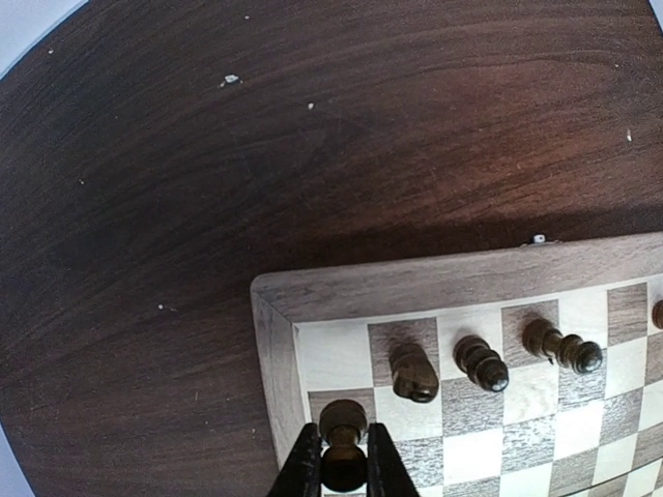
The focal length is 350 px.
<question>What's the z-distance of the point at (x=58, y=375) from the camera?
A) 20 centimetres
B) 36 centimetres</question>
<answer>A</answer>
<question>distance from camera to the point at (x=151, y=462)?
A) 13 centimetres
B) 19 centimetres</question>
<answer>B</answer>
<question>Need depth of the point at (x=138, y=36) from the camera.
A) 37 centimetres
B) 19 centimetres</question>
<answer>B</answer>
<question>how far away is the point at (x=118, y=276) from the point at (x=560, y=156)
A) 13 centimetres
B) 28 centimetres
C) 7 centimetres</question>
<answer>B</answer>
